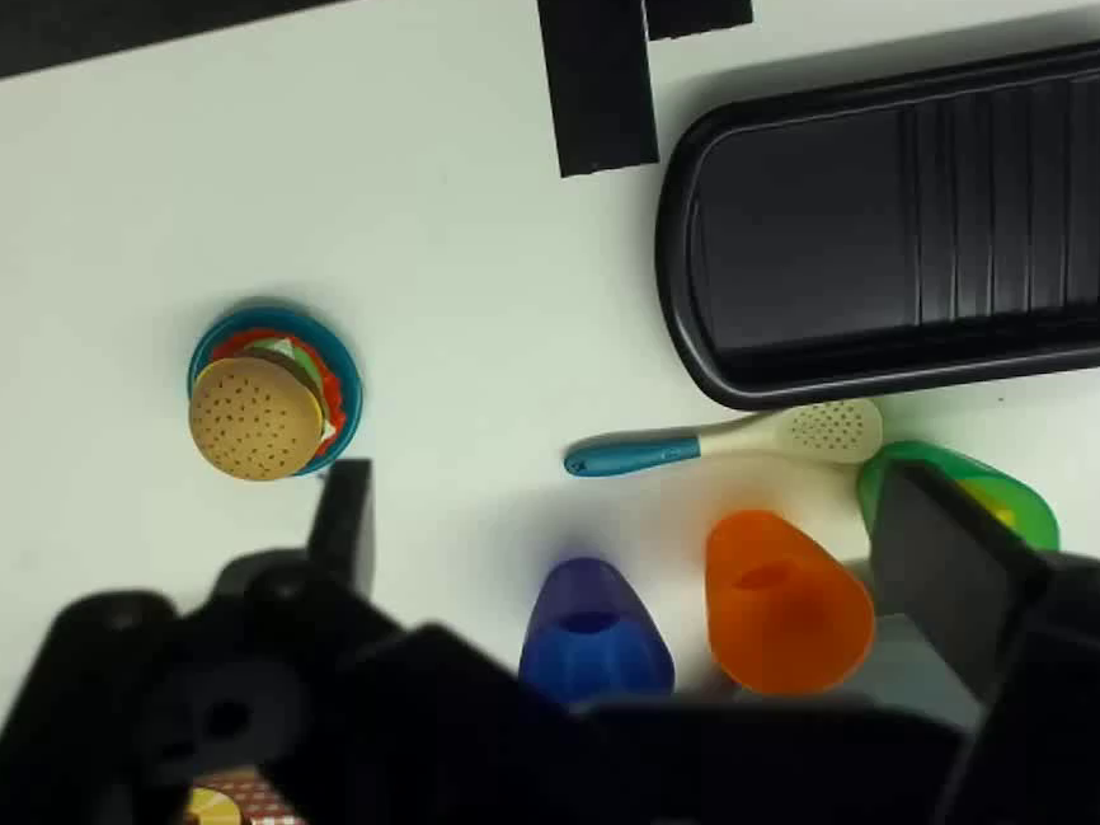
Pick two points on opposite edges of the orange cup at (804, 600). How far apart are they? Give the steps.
Physical size ≈ 7.7 cm
Edges: (705, 603), (872, 599)
Size in the image = √((872 - 705)² + (603 - 599)²) = 167 px
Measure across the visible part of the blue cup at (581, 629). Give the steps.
Physical size ≈ 6.6 cm
Edges: (524, 636), (653, 622)
Size in the image = √((653 - 524)² + (636 - 622)²) = 130 px
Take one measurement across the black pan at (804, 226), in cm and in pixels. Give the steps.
Physical size ≈ 15.4 cm
Edges: (917, 73), (970, 382)
Size in the image = √((970 - 917)² + (382 - 73)²) = 314 px
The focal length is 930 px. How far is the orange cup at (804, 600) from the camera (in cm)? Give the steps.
Distance from the camera = focal length · physical size / size in the image = 930 · 7.7 / 167 = 42.9 cm
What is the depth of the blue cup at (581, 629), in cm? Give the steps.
Distance from the camera = focal length · physical size / size in the image = 930 · 6.6 / 130 = 47.2 cm
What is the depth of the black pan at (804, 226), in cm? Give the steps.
Distance from the camera = focal length · physical size / size in the image = 930 · 15.4 / 314 = 45.6 cm
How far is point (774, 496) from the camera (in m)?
0.525
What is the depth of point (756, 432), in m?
0.510
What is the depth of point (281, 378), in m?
0.467
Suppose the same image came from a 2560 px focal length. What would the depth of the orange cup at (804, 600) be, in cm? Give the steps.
Distance from the camera = focal length · physical size / size in the image = 2560 · 7.7 / 167 = 118.0 cm
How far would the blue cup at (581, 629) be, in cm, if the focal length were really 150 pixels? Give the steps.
Distance from the camera = focal length · physical size / size in the image = 150 · 6.6 / 130 = 7.6 cm
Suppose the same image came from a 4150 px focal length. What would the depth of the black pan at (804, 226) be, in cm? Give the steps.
Distance from the camera = focal length · physical size / size in the image = 4150 · 15.4 / 314 = 203.5 cm
